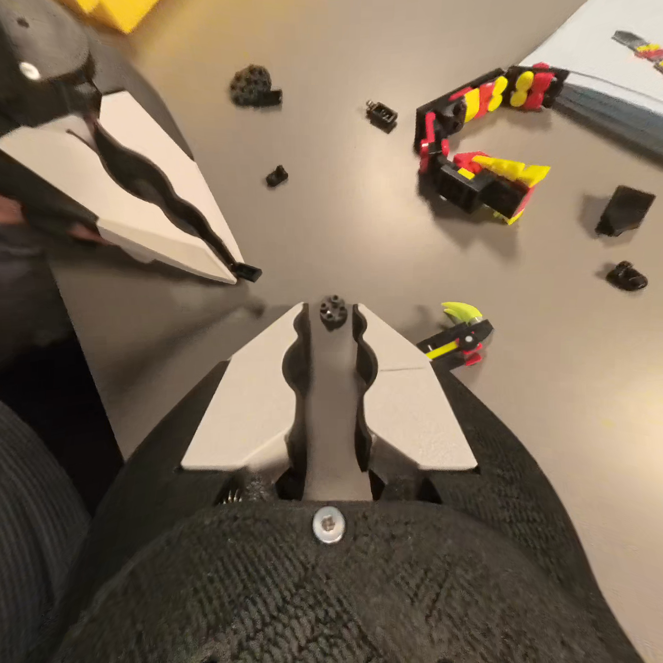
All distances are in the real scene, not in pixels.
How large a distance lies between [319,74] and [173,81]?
0.408ft

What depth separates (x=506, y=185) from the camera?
13.1 centimetres

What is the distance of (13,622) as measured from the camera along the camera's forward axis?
130mm

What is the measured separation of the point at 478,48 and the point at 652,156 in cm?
11.9

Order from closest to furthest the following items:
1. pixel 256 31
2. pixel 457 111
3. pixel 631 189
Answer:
1. pixel 631 189
2. pixel 457 111
3. pixel 256 31

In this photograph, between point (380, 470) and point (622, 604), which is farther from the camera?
point (622, 604)

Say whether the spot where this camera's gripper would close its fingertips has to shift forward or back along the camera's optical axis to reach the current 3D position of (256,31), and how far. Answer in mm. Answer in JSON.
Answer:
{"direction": "forward", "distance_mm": 64}

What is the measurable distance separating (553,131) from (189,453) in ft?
0.75

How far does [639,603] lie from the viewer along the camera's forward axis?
108 millimetres

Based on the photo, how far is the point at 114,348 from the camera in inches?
7.19

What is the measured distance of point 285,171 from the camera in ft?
0.61

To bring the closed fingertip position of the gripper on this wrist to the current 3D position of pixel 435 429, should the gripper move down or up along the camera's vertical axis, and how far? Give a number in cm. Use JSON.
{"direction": "down", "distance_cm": 3.9}

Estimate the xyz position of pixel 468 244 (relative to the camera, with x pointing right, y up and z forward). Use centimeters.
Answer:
(7.4, 4.7, 15.2)

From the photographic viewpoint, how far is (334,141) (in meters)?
0.18

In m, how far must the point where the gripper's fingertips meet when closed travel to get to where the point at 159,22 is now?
0.31

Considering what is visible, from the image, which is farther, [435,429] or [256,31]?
[256,31]

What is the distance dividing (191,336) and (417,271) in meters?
0.14

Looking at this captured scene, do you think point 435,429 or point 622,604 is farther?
point 622,604

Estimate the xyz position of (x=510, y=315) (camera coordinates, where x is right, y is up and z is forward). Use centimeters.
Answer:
(9.0, 0.8, 14.0)

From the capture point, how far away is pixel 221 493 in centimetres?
5.9

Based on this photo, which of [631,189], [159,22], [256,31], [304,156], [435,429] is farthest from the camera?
[159,22]

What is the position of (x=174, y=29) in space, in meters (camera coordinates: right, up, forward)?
(-0.134, 0.257, 0.237)

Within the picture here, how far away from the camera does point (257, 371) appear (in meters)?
0.09

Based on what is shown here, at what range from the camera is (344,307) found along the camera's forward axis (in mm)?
156

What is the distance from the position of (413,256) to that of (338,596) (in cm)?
14.8

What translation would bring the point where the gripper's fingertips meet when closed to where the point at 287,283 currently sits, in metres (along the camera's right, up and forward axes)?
(-0.026, 0.016, 0.015)

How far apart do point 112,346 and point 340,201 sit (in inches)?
6.92
